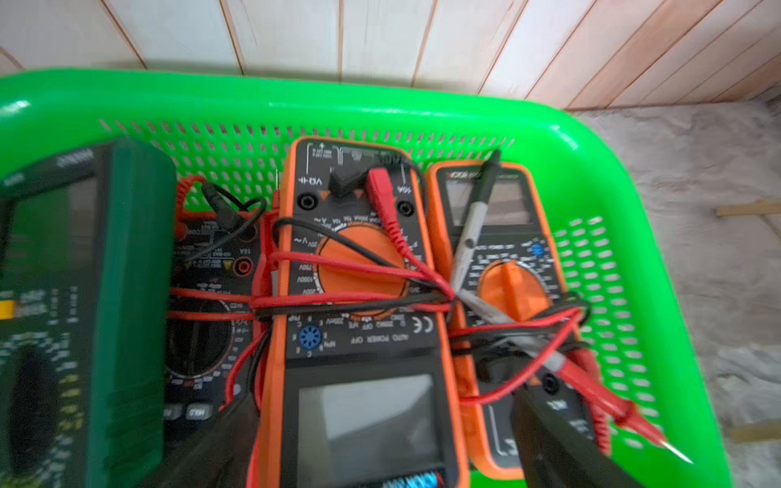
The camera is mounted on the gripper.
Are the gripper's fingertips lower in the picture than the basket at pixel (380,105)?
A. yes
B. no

A

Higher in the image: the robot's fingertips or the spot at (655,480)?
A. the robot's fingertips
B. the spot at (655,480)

A

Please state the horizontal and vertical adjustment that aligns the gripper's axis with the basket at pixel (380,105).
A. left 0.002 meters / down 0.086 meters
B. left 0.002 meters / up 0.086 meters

B

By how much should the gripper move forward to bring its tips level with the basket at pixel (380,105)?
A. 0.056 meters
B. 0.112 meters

B

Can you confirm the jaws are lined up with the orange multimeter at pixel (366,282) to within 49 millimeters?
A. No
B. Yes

B

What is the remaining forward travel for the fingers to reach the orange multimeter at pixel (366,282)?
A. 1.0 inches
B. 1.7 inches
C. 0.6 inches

B

